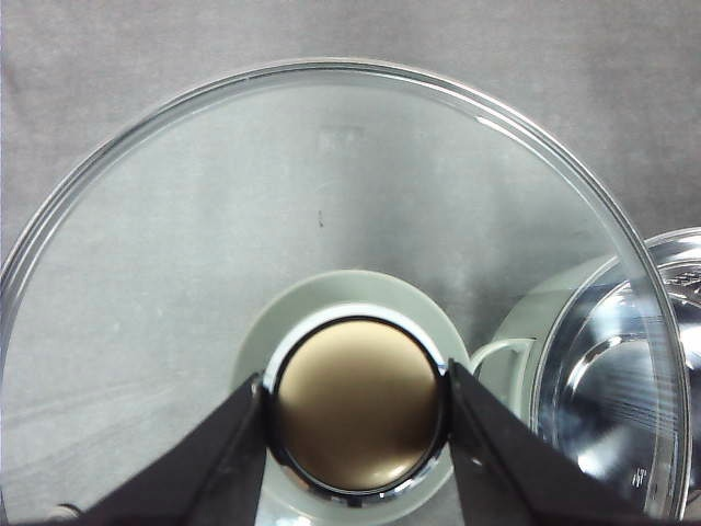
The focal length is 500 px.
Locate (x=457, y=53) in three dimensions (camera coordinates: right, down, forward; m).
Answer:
(0.089, -0.201, 0.482)

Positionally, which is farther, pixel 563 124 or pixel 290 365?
pixel 563 124

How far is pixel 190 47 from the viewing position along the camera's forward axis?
1.589 feet

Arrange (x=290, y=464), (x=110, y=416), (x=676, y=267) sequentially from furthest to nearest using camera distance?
(x=110, y=416)
(x=676, y=267)
(x=290, y=464)

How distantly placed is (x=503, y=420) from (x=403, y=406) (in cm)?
2.4

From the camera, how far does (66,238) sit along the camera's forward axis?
17.19 inches

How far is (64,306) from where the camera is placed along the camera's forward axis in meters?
0.422

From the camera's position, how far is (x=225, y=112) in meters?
0.467

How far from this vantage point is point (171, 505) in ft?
0.218

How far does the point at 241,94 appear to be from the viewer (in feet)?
0.616

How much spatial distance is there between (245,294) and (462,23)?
334 mm

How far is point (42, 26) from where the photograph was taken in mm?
490

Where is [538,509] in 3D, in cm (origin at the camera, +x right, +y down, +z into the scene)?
(2.3, 3.3, 6.6)

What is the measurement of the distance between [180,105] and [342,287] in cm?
10.2

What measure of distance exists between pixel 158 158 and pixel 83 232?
0.092 m

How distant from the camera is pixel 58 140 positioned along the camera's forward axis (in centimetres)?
46.0

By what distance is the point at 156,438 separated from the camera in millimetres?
395

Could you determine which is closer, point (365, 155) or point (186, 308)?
point (186, 308)

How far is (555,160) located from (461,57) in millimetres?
326

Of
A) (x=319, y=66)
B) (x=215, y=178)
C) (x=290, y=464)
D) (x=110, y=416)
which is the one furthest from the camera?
(x=215, y=178)

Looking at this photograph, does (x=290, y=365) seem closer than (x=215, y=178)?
Yes

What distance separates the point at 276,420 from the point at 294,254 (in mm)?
332

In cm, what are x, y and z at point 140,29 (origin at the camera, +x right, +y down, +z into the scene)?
(-21.9, -22.8, 48.9)
